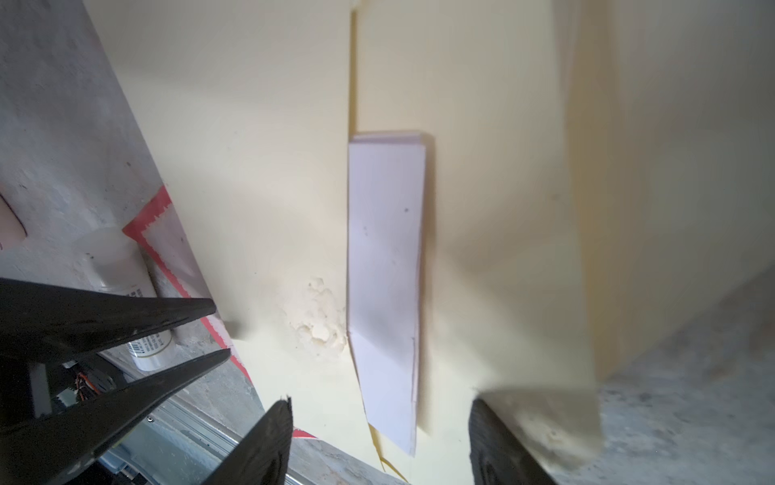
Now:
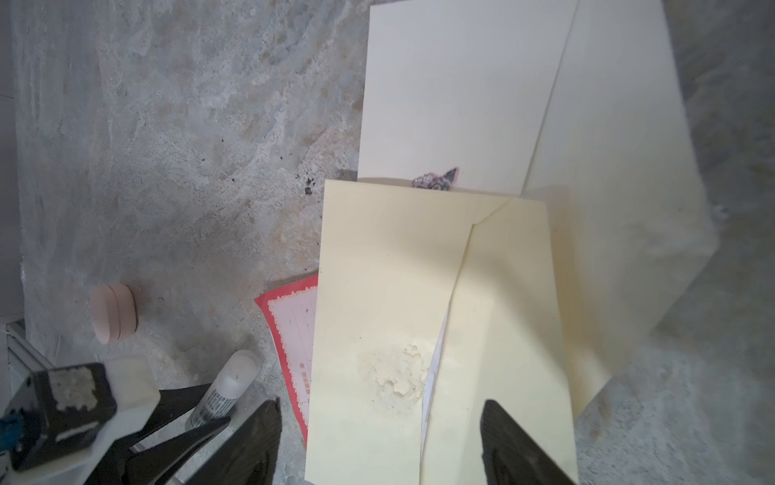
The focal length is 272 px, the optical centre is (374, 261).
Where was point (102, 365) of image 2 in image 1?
moved
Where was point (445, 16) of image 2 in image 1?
out of view
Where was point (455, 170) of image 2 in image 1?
out of view
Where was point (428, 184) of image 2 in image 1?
out of view
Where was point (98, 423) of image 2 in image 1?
out of view
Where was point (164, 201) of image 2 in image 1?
out of view
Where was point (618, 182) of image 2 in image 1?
out of view
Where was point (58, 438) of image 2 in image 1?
out of view
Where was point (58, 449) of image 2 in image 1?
out of view
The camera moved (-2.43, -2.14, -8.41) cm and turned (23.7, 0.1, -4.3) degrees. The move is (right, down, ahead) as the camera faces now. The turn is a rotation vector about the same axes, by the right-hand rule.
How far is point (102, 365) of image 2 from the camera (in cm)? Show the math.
Same point in image 1: it moved, so can't triangulate
Depth ≈ 14.3 cm
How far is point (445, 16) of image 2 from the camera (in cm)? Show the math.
Same point in image 1: out of view, so can't triangulate
Depth ≈ 14.7 cm
